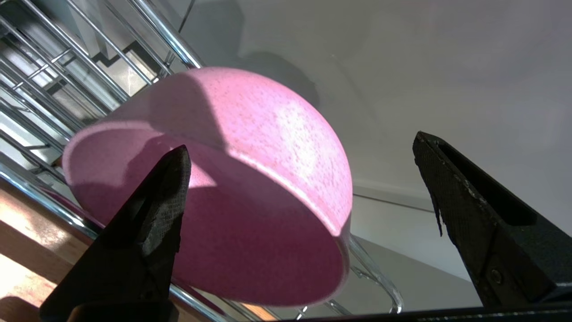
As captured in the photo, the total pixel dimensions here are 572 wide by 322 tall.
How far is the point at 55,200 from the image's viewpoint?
10.6 centimetres
